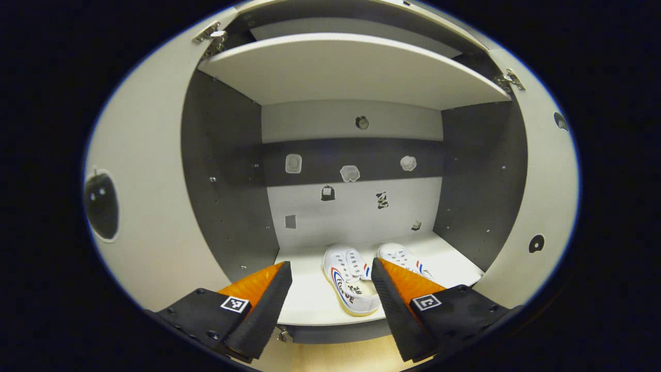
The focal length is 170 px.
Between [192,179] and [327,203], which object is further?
[327,203]

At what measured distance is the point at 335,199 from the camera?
41.3 cm

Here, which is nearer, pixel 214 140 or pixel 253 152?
pixel 214 140

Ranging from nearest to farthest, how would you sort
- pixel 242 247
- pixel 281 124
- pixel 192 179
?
pixel 192 179 < pixel 242 247 < pixel 281 124

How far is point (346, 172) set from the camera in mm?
395

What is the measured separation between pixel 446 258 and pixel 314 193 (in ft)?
1.345

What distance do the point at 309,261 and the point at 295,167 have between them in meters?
0.271

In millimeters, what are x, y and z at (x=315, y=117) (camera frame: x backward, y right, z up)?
(-351, -35, 190)

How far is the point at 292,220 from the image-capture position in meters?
0.423

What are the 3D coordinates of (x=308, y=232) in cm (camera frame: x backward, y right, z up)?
(-43.7, -6.1, -13.8)

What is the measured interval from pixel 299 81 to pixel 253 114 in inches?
5.32

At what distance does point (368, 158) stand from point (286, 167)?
0.655 feet

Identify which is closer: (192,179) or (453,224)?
(192,179)

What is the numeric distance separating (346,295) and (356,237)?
0.755ft

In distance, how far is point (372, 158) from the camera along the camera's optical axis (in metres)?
0.390

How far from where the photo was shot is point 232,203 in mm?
229

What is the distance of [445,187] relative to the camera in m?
0.417

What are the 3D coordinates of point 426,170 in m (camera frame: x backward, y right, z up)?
(-0.412, 0.276, 0.060)

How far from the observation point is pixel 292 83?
23.6cm

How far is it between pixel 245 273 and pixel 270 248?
0.153 m

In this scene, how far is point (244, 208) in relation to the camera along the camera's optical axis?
271 mm

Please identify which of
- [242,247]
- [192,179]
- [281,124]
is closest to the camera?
[192,179]

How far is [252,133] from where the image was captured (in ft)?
0.998
